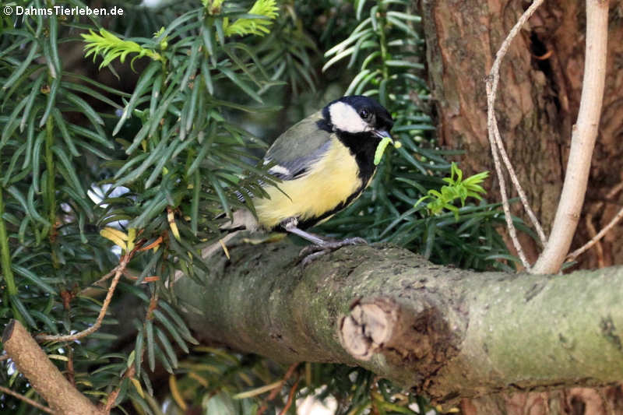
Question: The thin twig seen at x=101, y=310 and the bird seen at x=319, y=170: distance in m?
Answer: The thin twig seen at x=101, y=310 and the bird seen at x=319, y=170 sit about 0.172 metres from each other.

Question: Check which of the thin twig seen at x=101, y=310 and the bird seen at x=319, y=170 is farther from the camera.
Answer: Depth comparison of the thin twig seen at x=101, y=310 and the bird seen at x=319, y=170: the farther is the bird.

